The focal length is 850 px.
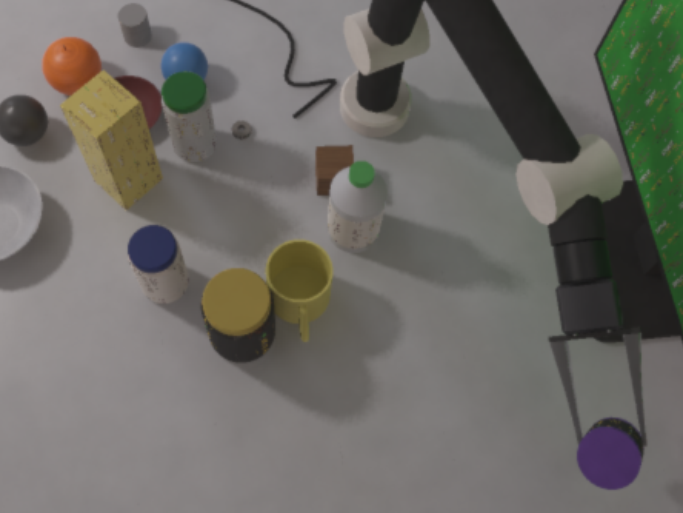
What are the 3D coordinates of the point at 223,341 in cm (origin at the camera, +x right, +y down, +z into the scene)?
(-13.7, 9.8, 97.9)

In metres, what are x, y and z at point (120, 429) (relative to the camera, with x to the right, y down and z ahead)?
(-0.268, 0.209, 1.022)

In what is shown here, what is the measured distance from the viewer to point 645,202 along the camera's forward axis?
3.537 feet

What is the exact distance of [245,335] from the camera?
0.966m

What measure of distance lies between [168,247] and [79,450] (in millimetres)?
269

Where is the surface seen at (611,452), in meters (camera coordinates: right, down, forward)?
(0.260, 0.188, 0.849)

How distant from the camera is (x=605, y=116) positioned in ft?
4.032

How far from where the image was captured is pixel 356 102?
46.31 inches

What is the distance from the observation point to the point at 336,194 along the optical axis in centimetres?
102.5

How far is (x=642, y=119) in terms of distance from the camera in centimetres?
106.0

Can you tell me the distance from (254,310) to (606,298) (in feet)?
1.242

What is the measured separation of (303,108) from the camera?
1.201 m

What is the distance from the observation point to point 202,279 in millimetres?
1101

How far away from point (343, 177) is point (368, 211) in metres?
0.050

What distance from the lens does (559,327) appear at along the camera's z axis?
1103 millimetres

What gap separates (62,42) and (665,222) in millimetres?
821
